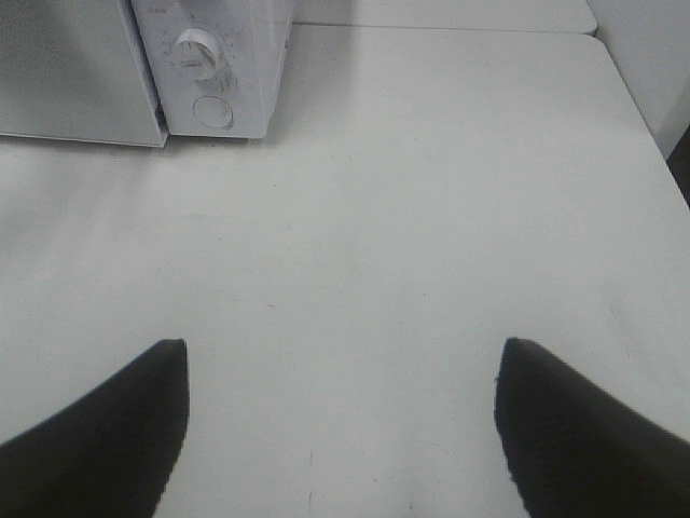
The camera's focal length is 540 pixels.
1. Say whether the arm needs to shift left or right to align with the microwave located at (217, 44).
Left, as far as I can tell.
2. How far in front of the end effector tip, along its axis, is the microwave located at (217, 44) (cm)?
About 36.8 cm along the axis.
